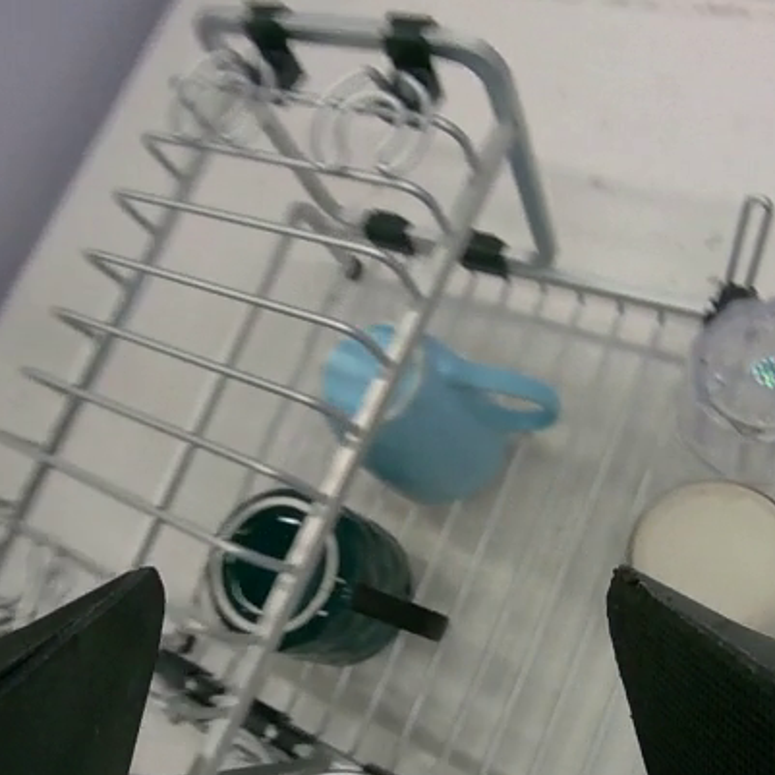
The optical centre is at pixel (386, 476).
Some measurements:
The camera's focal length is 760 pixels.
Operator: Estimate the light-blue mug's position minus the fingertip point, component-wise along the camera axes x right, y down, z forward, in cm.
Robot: (3.1, -3.9, 23.1)
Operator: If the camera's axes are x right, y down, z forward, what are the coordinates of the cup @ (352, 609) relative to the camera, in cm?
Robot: (-1.6, 6.4, 36.6)
